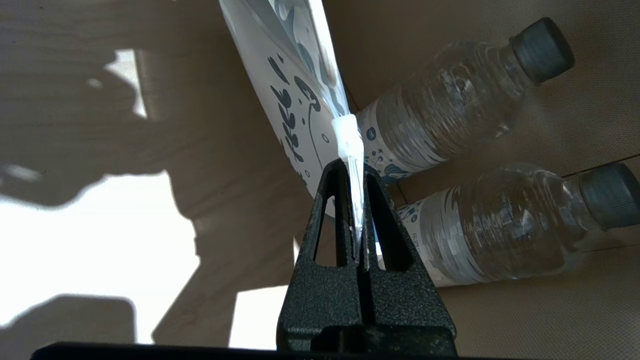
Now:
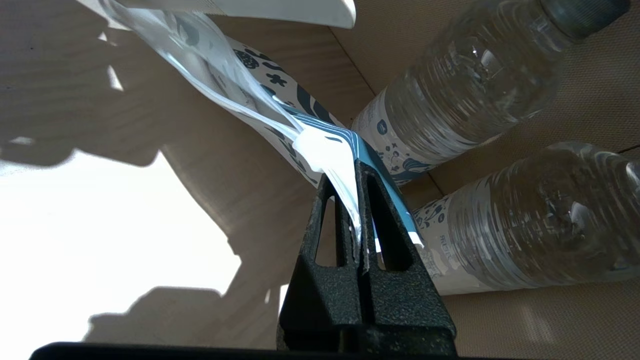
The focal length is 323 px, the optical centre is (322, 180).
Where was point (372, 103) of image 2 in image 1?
[363, 112]
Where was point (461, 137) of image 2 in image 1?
[439, 149]
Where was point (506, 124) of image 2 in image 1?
[476, 143]
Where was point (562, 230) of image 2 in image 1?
[516, 233]
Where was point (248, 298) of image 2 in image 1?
[232, 280]
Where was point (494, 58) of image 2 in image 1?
[473, 87]
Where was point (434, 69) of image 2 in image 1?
[423, 89]
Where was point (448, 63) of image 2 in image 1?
[435, 86]
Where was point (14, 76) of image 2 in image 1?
[15, 37]
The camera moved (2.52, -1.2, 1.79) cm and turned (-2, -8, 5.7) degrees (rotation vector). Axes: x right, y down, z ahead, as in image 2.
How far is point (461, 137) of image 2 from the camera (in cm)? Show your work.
In image 1: (439, 149)
Lens distortion: small
With the camera's turn undone = (439, 149) rotated by (2, 8, -5.7) degrees = (489, 121)
Disparity in x = 489 - 461 = 28 px
Pixels from centre = 489 - 322 = 167 px
Depth = (focal length * move right - pixels from centre * move ahead) / disparity = (323 * 2.52 - 167 * 1.79) / 28 = (813.96 - 298.93) / 28 = 515.03 / 28 = 18.4 cm
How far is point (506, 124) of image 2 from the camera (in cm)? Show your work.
In image 1: (476, 143)
Lens distortion: small
With the camera's turn undone = (476, 143) rotated by (2, 8, -5.7) degrees = (531, 109)
Disparity in x = 531 - 506 = 25 px
Pixels from centre = 531 - 322 = 209 px
Depth = (focal length * move right - pixels from centre * move ahead) / disparity = (323 * 2.52 - 209 * 1.79) / 25 = (813.96 - 374.11) / 25 = 439.85 / 25 = 17.6 cm
